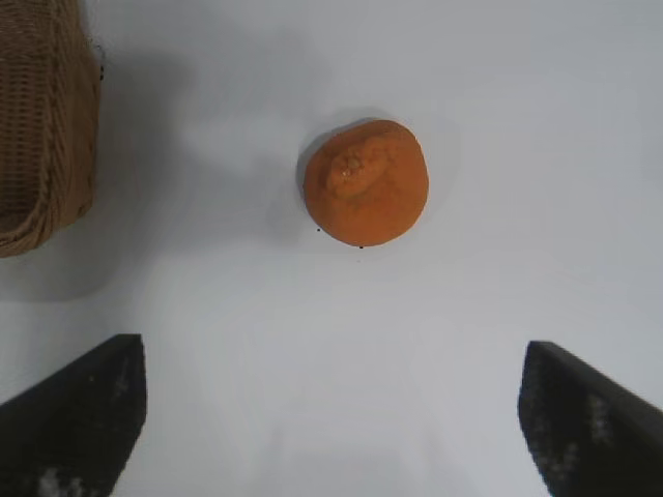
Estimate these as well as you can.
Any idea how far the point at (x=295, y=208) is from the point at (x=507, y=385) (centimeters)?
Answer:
In the real scene, the point at (x=295, y=208) and the point at (x=507, y=385) are separated by 16.8 cm, point to point.
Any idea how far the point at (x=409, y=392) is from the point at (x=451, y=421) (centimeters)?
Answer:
In the real scene, the point at (x=409, y=392) and the point at (x=451, y=421) are separated by 3.0 cm, point to point.
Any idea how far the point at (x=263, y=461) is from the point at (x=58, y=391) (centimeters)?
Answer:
In the real scene, the point at (x=263, y=461) and the point at (x=58, y=391) are separated by 26.8 cm, point to point.
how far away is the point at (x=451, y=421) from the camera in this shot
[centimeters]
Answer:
The distance between the lens and the point at (x=451, y=421) is 32.5 cm.
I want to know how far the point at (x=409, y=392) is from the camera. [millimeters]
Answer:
From the lens, the point at (x=409, y=392) is about 327 mm away.
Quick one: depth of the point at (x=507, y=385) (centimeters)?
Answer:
Looking through the camera, the point at (x=507, y=385) is about 32.2 cm away.
